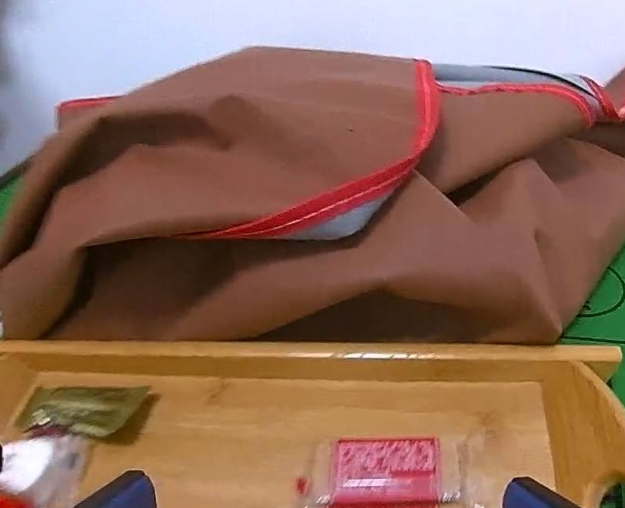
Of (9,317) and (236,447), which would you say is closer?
(236,447)

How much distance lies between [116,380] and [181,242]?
90 mm

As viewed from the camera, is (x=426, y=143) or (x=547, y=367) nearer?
(x=547, y=367)

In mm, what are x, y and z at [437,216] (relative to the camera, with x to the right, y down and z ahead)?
(60, -19, 283)

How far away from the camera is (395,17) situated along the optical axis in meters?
0.659

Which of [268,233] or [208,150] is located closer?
[268,233]

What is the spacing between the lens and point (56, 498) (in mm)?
241

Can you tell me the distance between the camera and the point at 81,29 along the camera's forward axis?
0.776m

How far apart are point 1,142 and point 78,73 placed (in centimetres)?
23.0

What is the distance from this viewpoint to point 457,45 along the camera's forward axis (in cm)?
65.4

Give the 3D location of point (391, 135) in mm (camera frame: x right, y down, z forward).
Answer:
(43, -66, 319)

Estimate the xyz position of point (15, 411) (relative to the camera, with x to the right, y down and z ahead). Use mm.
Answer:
(-177, 88, 310)

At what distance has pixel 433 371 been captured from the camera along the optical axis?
286mm

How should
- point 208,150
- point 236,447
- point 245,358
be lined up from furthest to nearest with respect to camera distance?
point 208,150 > point 245,358 > point 236,447

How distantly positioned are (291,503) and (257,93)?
0.225m

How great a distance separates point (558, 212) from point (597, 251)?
1.63 inches

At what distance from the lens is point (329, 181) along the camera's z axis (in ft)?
0.972

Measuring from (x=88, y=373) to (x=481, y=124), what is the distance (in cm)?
28.5

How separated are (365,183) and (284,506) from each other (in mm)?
151

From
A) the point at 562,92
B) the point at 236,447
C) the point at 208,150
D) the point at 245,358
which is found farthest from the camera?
the point at 562,92

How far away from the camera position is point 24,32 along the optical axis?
0.800 metres

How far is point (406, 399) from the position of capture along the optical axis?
281 millimetres

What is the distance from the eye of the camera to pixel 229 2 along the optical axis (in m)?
0.704
